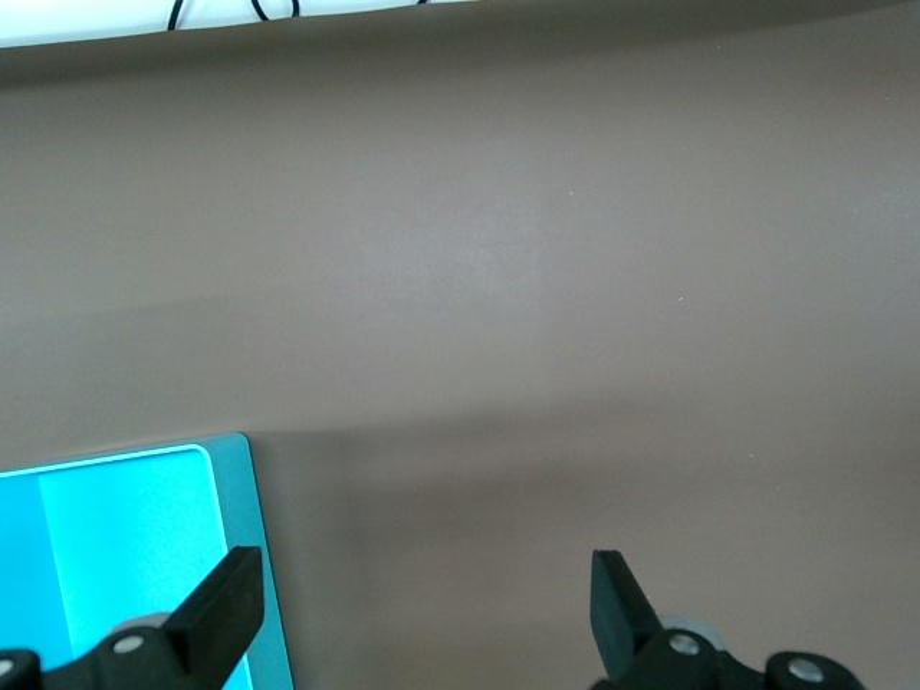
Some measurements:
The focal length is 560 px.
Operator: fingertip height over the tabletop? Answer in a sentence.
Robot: The fingertips are 15.6 in off the tabletop.
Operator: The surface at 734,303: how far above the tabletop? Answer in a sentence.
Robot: The surface at 734,303 is 0.0 in above the tabletop.
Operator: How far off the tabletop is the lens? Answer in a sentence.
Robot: The camera is 21.9 in above the tabletop.
